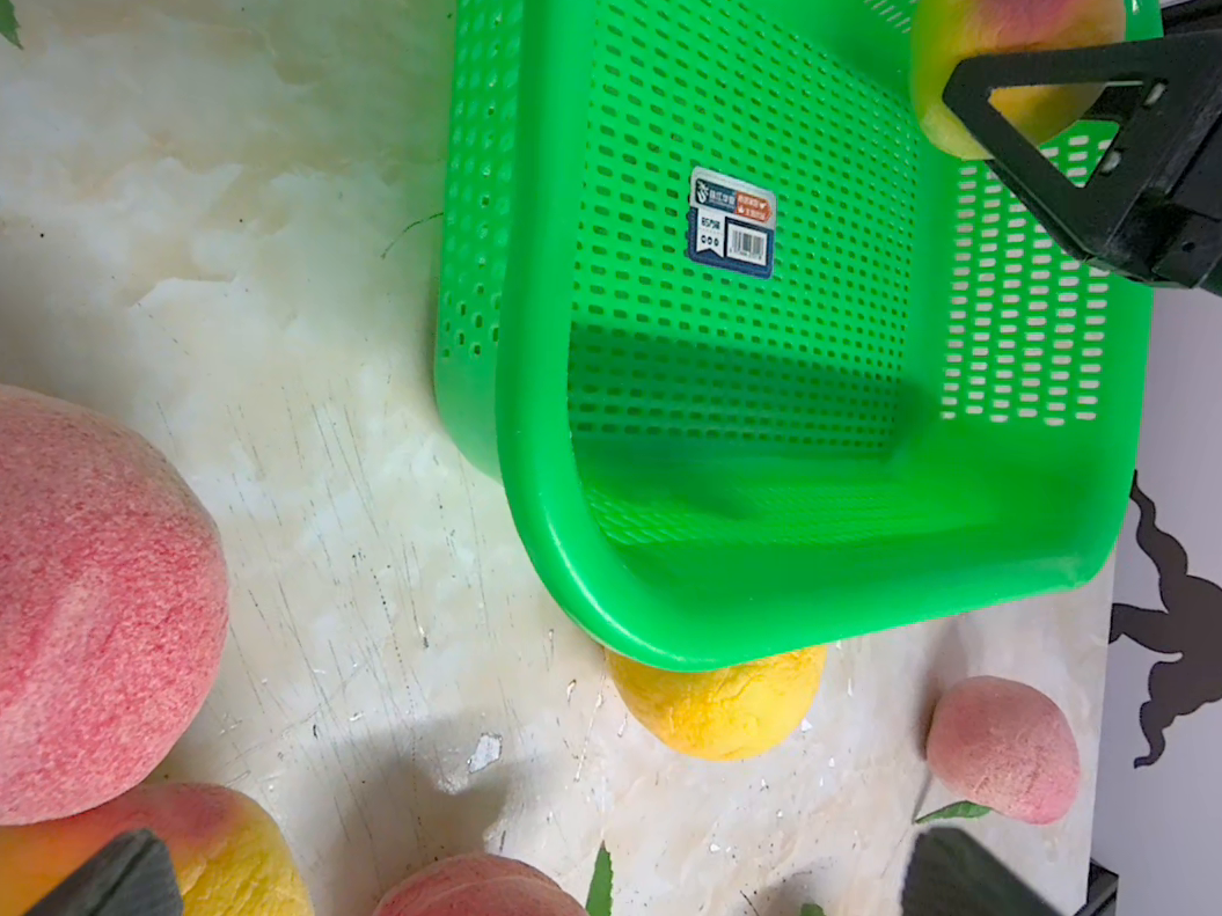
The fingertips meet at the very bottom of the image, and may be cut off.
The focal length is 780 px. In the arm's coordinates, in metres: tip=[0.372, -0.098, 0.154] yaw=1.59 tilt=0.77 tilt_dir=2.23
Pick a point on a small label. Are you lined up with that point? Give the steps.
Small label: at (733, 213)
Spot straight below the gripper: (204, 632)
Gap right in the picture: about 0.204 m
Gap up in the picture: about 0.129 m
Picture right, in the arm's axes = (cos(yaw), sin(yaw)) = (cos(1.59), sin(1.59)) = (-0.019, 1.000)
Picture up, in the arm's axes = (-sin(yaw), cos(yaw)) = (-1.000, -0.019)
Move = gap right * picture right + gap up * picture up = 0.204 * (-0.019, 1.000) + 0.129 * (-1.000, -0.019) = (-0.133, 0.202) m
New position = tip + move = (0.372, -0.098) + (-0.133, 0.202) = (0.239, 0.104) m
Length of the move = sqrt((-0.133)^2 + 0.202^2) = 0.242 m
Lined up (within 0.02 m)? 0.242 >= 0.02, so no
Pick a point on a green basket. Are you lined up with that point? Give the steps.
Green basket: at (811, 454)
Spot straight below the gripper: (204, 632)
Gap right in the picture: about 0.269 m
Gap up in the picture: about 0.036 m
Picture right, in the arm's axes = (cos(yaw), sin(yaw)) = (cos(1.59), sin(1.59)) = (-0.019, 1.000)
Picture up, in the arm's axes = (-sin(yaw), cos(yaw)) = (-1.000, -0.019)
Move = gap right * picture right + gap up * picture up = 0.269 * (-0.019, 1.000) + 0.036 * (-1.000, -0.019) = (-0.041, 0.268) m
New position = tip + move = (0.372, -0.098) + (-0.041, 0.268) = (0.331, 0.170) m
Length of the move = sqrt((-0.041)^2 + 0.268^2) = 0.271 m
Lined up (within 0.02 m)? 0.271 >= 0.02, so no
